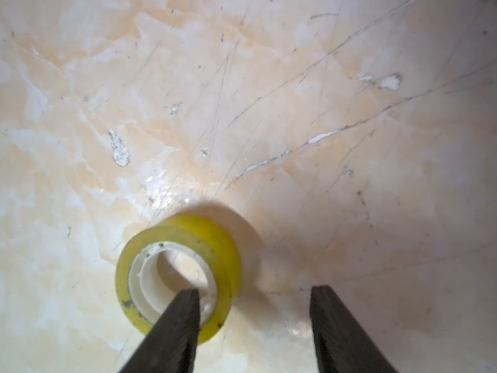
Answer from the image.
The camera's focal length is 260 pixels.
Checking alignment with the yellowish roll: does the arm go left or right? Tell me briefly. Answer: Confirmed: left.
